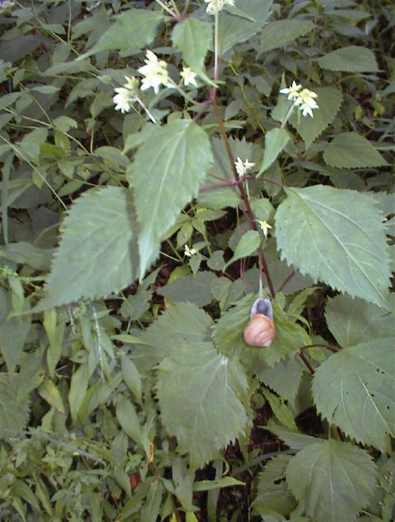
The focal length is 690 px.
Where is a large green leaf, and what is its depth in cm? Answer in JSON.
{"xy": [167, 180], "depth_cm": 36.2}
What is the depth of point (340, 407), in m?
0.486
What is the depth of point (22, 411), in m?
0.497
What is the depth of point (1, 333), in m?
0.458
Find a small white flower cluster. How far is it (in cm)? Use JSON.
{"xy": [149, 80], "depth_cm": 40.0}
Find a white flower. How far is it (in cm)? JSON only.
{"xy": [153, 72], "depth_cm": 40.0}
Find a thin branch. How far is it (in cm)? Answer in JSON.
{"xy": [245, 199], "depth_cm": 45.1}
